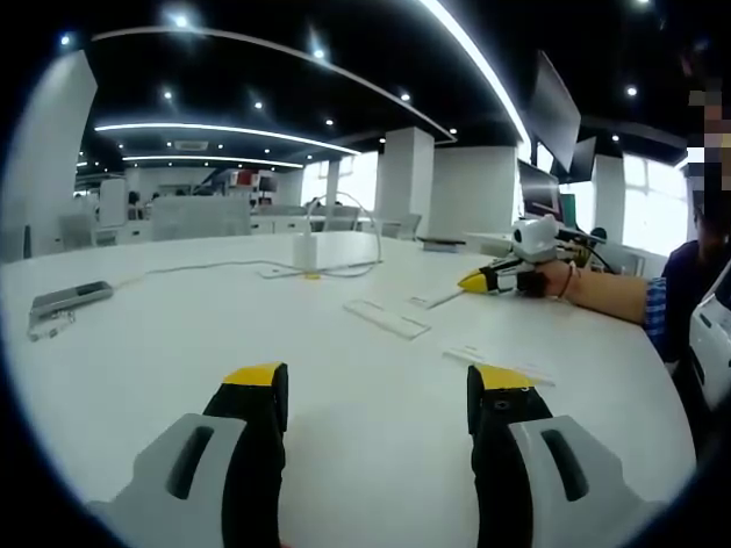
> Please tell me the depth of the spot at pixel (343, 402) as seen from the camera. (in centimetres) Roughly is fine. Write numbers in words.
Sixteen centimetres.
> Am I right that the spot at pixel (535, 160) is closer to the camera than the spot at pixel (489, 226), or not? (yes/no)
Yes.
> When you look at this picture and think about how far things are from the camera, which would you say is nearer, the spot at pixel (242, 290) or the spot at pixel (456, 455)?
The spot at pixel (456, 455).
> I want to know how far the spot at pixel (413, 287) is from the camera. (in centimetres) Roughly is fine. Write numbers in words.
Forty-one centimetres.
